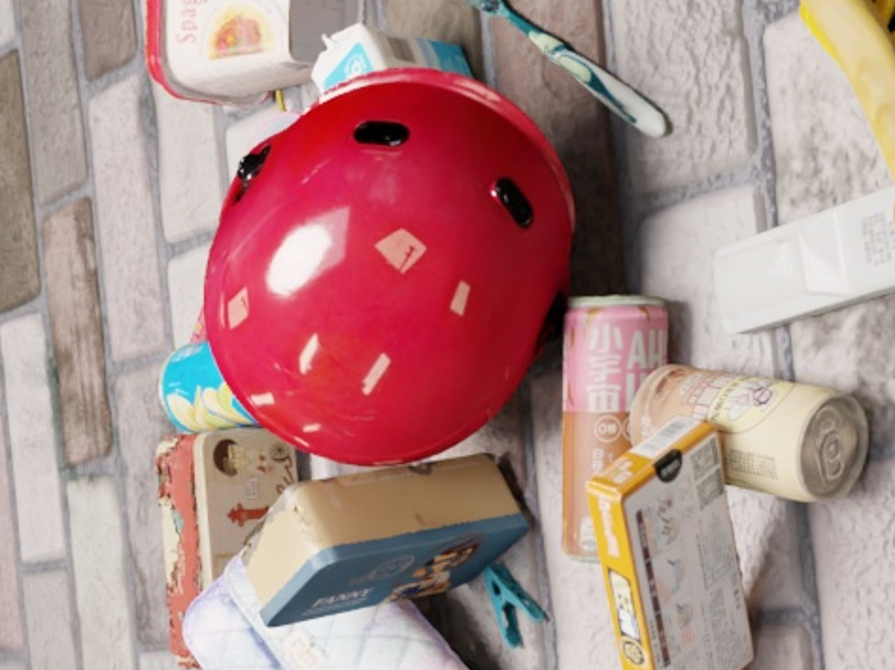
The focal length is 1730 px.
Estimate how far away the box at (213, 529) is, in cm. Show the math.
Edge pixels: (175, 434), (193, 667)
Actual span ~ 16.7 cm
Span in the image = sqrt((193 - 175)**2 + (667 - 434)**2) = 234 px
Distance from the camera = focal length * actual span / span in the image = 1730 * 16.7 / 234 = 123.5 cm
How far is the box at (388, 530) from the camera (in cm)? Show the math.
Edge pixels: (244, 568), (528, 509)
Actual span ~ 17.4 cm
Span in the image = sqrt((528 - 244)**2 + (568 - 509)**2) = 290 px
Distance from the camera = focal length * actual span / span in the image = 1730 * 17.4 / 290 = 103.8 cm
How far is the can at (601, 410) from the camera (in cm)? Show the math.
Edge pixels: (596, 295), (594, 560)
Actual span ~ 14.8 cm
Span in the image = sqrt((596 - 594)**2 + (560 - 295)**2) = 265 px
Distance from the camera = focal length * actual span / span in the image = 1730 * 14.8 / 265 = 96.6 cm
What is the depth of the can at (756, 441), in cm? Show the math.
Edge pixels: (629, 414), (868, 453)
Actual span ~ 12.5 cm
Span in the image = sqrt((868 - 629)**2 + (453 - 414)**2) = 242 px
Distance from the camera = focal length * actual span / span in the image = 1730 * 12.5 / 242 = 89.4 cm
